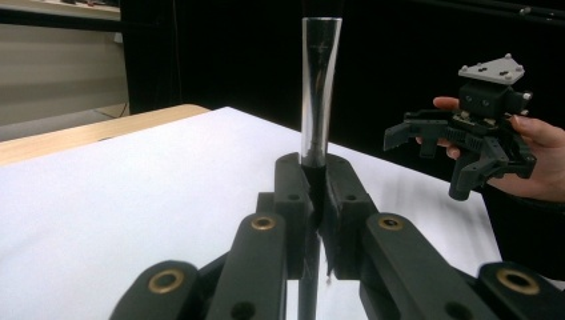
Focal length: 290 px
distance camera the pen at (320, 100)
In metres, please. Digits only. -> 0.083
How do the surface at (287, 68) and the surface at (548, 155) compare, which is closer to the camera? -> surface at (548, 155)
Does the surface at (224, 71) appear deeper in the image than the surface at (57, 176)? -> yes
Distance of the surface at (241, 248) from the lens, in metres? Digits only. -> 0.061
